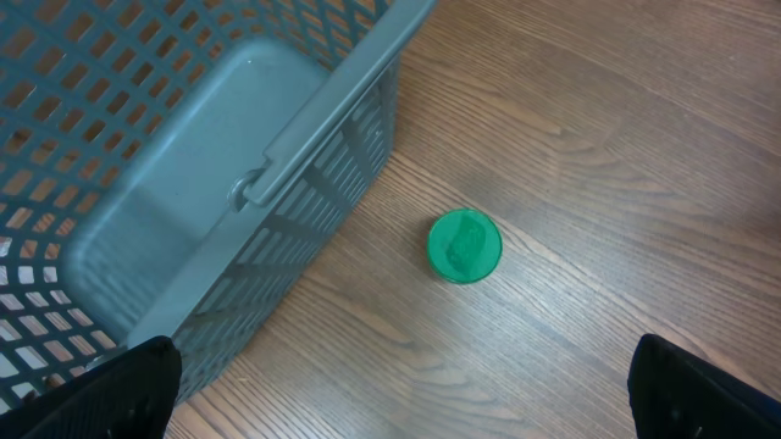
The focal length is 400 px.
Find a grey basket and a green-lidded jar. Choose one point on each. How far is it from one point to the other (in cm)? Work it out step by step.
Grey basket: pixel (197, 111), depth ≈ 44.5 cm
Green-lidded jar: pixel (465, 237), depth ≈ 34.9 cm
Offset in the image plane ≈ 31.6 cm
Depth offset = 44.5 − 34.9 = 9.6 cm
Distance = √(offset in the image plane² + depth offset²) = √(31.6² + 9.6²) = 33.0 cm
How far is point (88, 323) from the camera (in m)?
0.39
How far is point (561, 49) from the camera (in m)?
0.46
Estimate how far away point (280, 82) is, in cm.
44.6
